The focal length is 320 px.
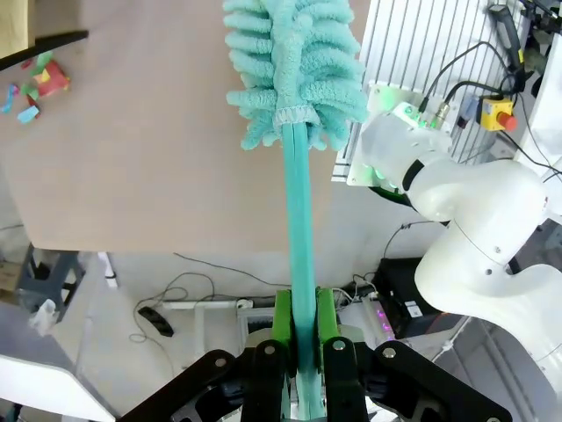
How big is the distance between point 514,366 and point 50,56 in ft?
12.27

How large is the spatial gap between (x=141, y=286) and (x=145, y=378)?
142.3 cm

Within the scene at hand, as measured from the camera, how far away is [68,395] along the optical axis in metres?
0.96

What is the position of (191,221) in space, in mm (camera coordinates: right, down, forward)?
(-166, 8, 551)

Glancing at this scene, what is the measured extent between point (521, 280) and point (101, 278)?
2041 mm

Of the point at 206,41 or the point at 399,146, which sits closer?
the point at 206,41

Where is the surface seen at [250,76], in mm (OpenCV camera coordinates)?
(-14, -57, 121)

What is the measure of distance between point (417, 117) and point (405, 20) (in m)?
0.20

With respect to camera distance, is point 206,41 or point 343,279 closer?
point 206,41

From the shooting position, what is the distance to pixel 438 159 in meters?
0.48

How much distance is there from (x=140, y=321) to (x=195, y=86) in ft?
6.86

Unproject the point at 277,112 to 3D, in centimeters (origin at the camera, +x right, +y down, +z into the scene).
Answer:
(-0.3, -3.9, 11.5)

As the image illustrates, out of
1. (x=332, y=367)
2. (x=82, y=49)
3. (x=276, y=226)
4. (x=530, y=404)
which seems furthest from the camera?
(x=530, y=404)

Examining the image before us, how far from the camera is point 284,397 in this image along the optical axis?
86 mm

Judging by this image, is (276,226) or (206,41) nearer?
(206,41)

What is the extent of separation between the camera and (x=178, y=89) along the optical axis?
409 mm

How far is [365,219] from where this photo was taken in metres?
1.77

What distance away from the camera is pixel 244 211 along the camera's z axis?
56.0 centimetres

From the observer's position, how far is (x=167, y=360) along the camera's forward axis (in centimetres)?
241.4

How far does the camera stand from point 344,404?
3.03 inches

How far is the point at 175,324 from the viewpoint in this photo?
2.12 m

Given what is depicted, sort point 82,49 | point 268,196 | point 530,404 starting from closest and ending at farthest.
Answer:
point 82,49 → point 268,196 → point 530,404
